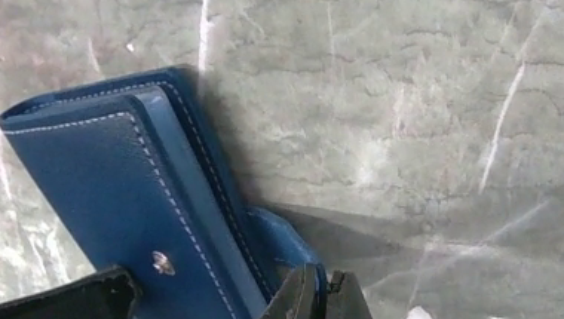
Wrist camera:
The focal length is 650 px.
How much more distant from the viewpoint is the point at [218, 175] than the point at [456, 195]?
3 cm
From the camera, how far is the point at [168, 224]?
18 cm
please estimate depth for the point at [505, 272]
15 cm
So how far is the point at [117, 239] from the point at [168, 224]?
3 cm
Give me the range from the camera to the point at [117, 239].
20 cm
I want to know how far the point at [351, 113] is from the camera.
15 cm
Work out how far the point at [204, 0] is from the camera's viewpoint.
16 cm
